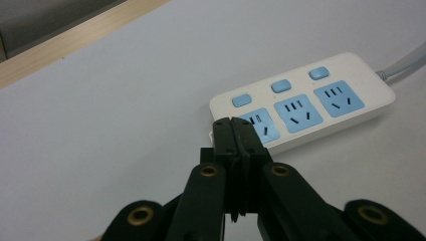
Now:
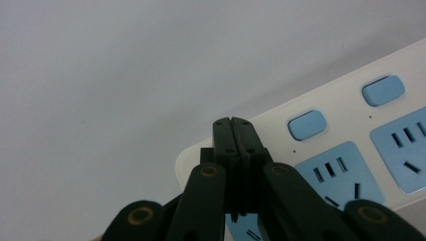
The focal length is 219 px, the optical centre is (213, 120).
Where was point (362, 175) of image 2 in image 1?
[310, 108]
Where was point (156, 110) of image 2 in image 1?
[196, 91]
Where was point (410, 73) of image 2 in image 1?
[332, 67]
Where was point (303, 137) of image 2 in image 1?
[279, 91]
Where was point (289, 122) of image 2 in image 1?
[272, 84]
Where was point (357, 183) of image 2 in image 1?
[308, 112]
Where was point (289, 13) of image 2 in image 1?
[275, 50]
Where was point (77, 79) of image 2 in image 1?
[152, 75]
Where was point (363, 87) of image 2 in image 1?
[309, 72]
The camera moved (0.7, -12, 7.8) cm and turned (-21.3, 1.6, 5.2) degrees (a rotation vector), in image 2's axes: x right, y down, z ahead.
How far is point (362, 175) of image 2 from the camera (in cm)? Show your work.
Match in image 1: (310, 108)
Lens distortion: small
Without the rotation = (310, 108) rotated by (21.3, -1.6, -5.2) degrees = (307, 12)
Parallax in y = 12 − 175 = -163 px
Pixels from centre = 12 − 120 = -108 px
Depth = (focal length × move down − pixels from centre × move ahead) ÷ parallax = (219 × (-12) − (-108) × 7.8) ÷ (-163) = (-2628 − (-842.4)) ÷ (-163) = -1785.6 ÷ (-163) = 11.0 cm
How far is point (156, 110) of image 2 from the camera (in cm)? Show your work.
Match in image 1: (196, 91)
Lens distortion: small
Without the rotation = (196, 91) rotated by (21.3, -1.6, -5.2) degrees = (180, 2)
Parallax in y = 2 − 110 = -108 px
Pixels from centre = 2 − 120 = -118 px
Depth = (focal length × move down − pixels from centre × move ahead) ÷ parallax = (219 × (-12) − (-118) × 7.8) ÷ (-108) = (-2628 − (-920.4)) ÷ (-108) = -1707.6 ÷ (-108) = 15.8 cm
